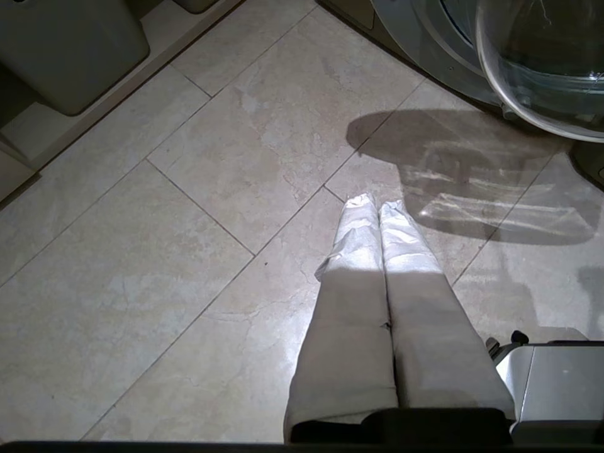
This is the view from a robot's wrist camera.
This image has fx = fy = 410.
Operator: Checking: how far is the spot at pixel (603, 250) from my camera right now (mm)?
Robot: 792 millimeters
Operator: What's the range from the camera to the spot at pixel (61, 64) (mm)?
Robot: 824 millimeters
Operator: I'd like the distance from the camera to the spot at pixel (424, 78). I need it in mm.
Robot: 961 millimeters
Operator: Which is more close to camera, the spot at pixel (161, 128) or the spot at pixel (558, 242)?
Robot: the spot at pixel (558, 242)
Operator: depth of the spot at pixel (361, 164)
I need it in mm.
Robot: 900 millimeters
Operator: Depth of the spot at pixel (12, 125) from the viewer (mm)?
Robot: 946 millimeters
